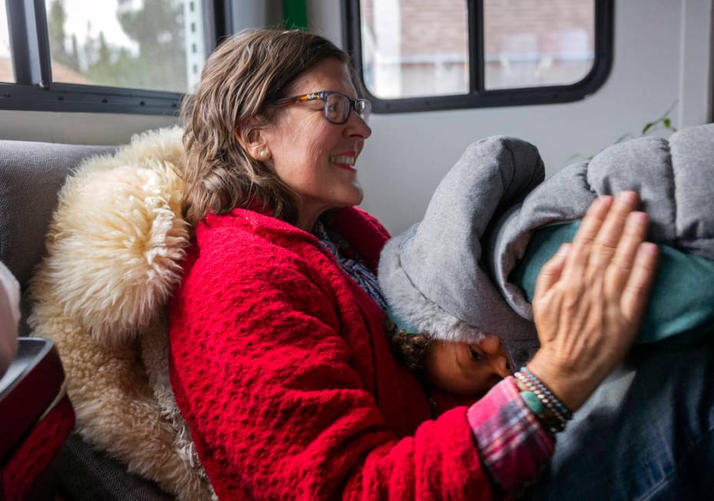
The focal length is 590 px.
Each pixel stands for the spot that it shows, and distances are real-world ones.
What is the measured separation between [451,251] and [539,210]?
15cm

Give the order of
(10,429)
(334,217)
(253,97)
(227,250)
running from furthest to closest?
(334,217) > (253,97) > (227,250) > (10,429)

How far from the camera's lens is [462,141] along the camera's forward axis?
2.91m

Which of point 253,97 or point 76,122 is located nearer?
point 253,97

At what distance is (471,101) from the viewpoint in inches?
114

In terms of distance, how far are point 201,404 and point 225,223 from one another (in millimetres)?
358

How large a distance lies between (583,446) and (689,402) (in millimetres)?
147

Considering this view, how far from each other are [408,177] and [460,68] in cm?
81

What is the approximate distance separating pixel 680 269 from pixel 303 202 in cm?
84

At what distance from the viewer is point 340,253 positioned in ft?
4.94

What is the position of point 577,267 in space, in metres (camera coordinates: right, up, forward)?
(0.29, -0.02, 0.77)

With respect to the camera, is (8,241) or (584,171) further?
(8,241)

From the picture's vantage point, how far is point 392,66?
148 inches

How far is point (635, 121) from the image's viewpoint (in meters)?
2.82

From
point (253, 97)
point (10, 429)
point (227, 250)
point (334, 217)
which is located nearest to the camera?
point (10, 429)

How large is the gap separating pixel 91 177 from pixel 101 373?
38 centimetres

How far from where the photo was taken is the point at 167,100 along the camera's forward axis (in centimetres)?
215

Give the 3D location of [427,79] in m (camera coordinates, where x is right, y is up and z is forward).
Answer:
(0.90, 2.19, 7.51)

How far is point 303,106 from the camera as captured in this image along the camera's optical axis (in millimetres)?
1308

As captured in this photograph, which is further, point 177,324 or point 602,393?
point 177,324

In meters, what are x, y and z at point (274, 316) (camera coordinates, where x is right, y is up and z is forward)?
(-0.12, -0.10, 0.88)

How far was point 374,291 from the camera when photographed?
1.31m

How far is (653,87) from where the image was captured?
9.16 feet
